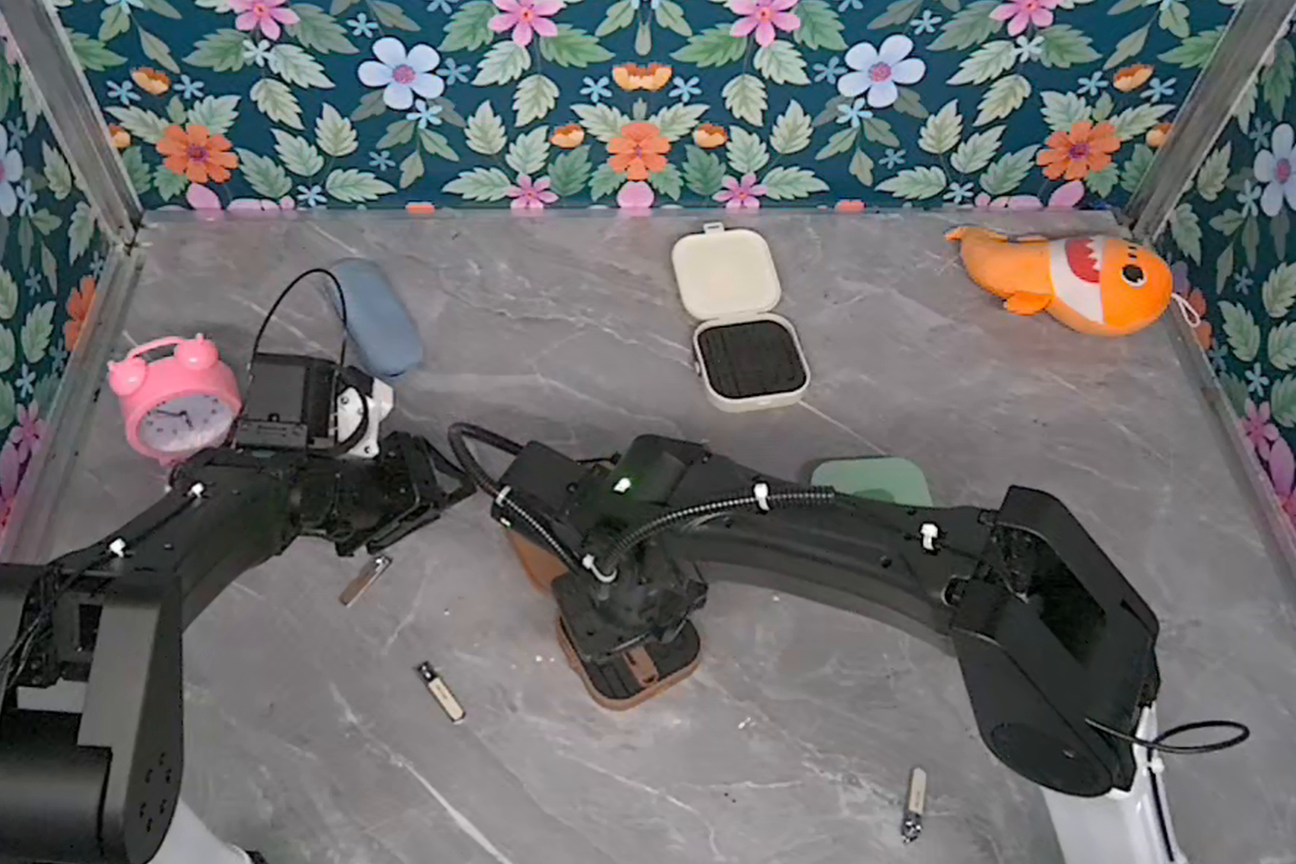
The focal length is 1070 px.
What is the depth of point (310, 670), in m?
0.901
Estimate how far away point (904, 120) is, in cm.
116.9
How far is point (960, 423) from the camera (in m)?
1.056
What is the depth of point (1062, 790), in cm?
52.2
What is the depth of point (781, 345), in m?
1.106
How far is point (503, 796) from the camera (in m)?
0.842
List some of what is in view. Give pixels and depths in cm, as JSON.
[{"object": "small cream nail clipper", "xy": [457, 708], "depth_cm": 87.5}, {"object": "orange clownfish plush toy", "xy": [1090, 284], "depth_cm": 106.0}, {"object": "cream clipper case", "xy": [749, 355], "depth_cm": 109.8}]
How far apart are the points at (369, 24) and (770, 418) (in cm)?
56.0
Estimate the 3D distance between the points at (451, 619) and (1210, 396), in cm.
81.8
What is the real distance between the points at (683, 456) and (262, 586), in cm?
47.7
